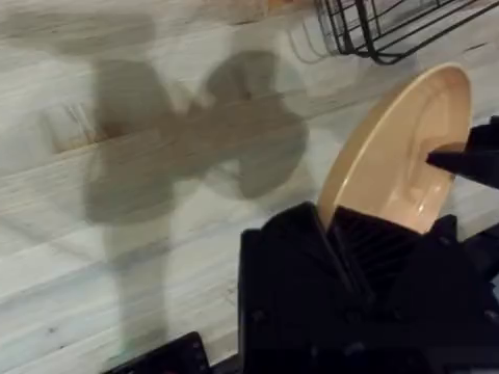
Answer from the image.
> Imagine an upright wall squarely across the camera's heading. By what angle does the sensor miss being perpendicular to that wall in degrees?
29
